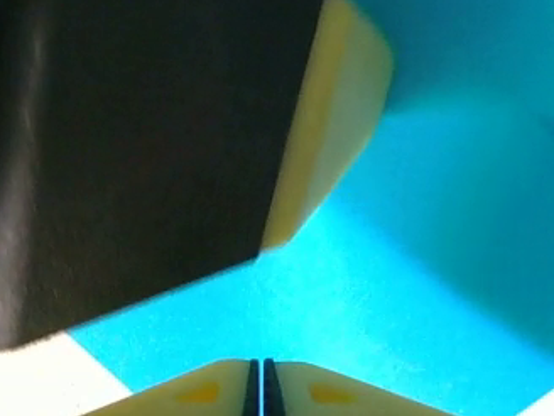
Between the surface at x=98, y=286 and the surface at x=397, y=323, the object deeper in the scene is the surface at x=397, y=323.
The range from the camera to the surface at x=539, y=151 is 106mm.
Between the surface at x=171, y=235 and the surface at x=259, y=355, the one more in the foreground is the surface at x=171, y=235.
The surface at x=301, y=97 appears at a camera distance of 80mm.
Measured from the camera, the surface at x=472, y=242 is 117mm away.
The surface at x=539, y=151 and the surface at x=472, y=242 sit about 20mm from each other.
